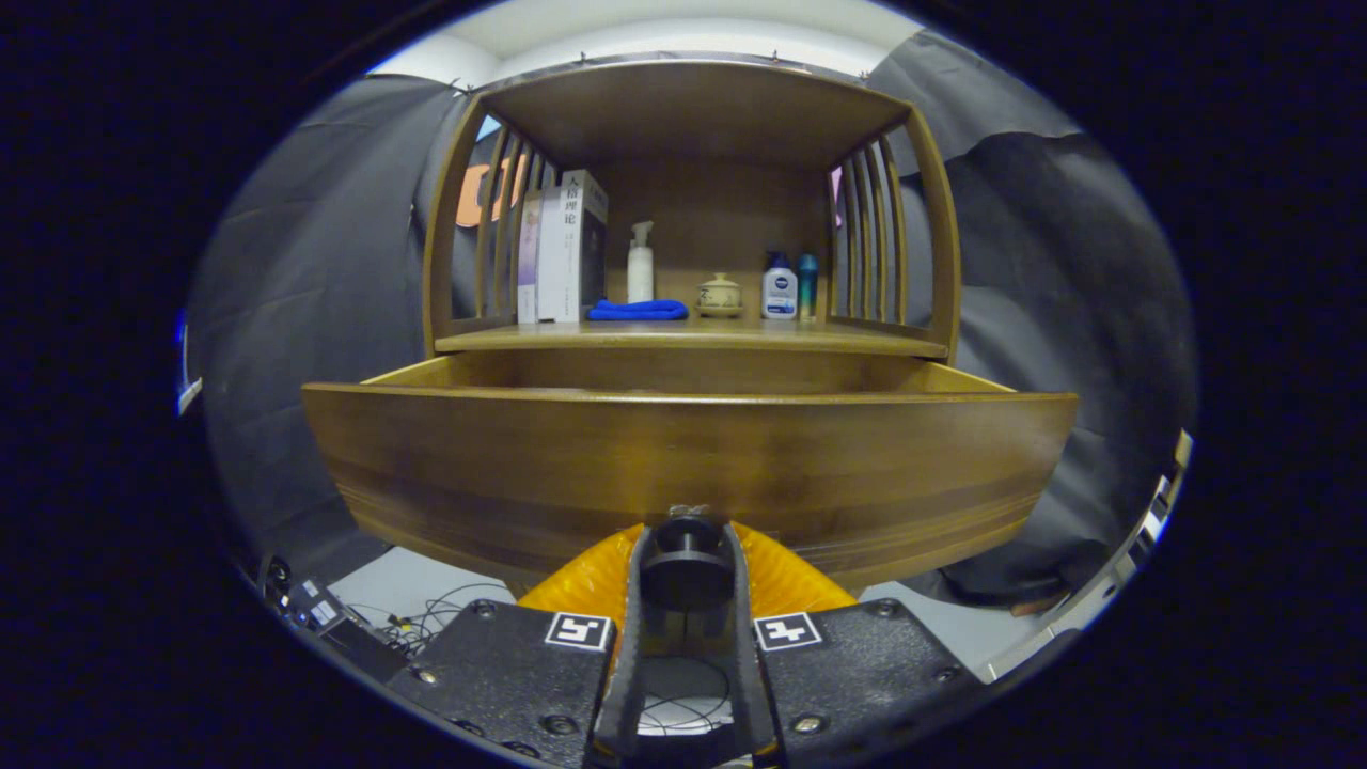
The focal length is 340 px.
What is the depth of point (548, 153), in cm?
42.8
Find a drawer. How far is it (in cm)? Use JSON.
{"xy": [685, 470], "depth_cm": 13.3}
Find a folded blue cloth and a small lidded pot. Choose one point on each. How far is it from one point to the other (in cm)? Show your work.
Folded blue cloth: at (637, 311), depth ≈ 46.7 cm
Small lidded pot: at (719, 293), depth ≈ 52.3 cm
Offset across the image ≈ 12.9 cm
Depth offset = 52.3 - 46.7 = 5.6 cm
Total distance = √(offset across the image² + depth offset²) = √(12.9² + 5.6²) = 14.1 cm
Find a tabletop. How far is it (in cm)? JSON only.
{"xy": [685, 338], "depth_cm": 28.0}
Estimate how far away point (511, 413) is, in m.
0.126
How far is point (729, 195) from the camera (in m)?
0.547
